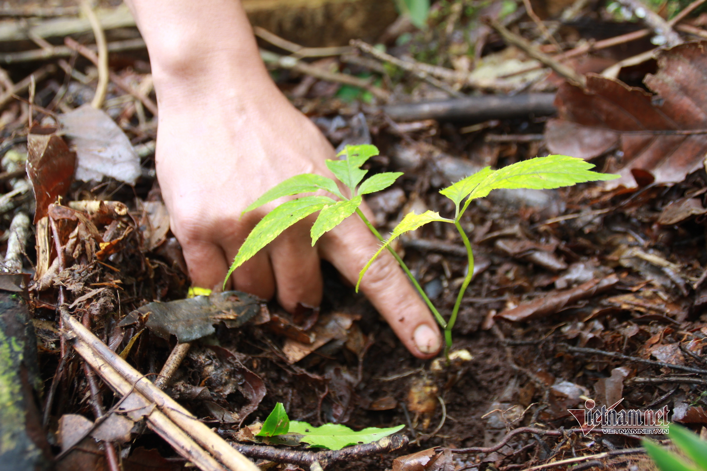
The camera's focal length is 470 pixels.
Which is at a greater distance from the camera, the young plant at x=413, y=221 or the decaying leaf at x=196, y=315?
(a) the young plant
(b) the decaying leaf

b

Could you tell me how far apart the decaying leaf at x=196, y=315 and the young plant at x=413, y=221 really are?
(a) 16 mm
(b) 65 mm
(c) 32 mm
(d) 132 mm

d

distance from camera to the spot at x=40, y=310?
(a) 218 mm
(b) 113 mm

a

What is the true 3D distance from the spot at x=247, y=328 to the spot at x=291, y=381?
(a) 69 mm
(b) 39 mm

b

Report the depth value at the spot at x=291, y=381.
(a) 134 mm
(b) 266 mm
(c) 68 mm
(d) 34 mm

b

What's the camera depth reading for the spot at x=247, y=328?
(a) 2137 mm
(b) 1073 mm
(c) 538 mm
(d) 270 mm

d

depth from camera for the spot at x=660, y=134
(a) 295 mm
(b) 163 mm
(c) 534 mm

a

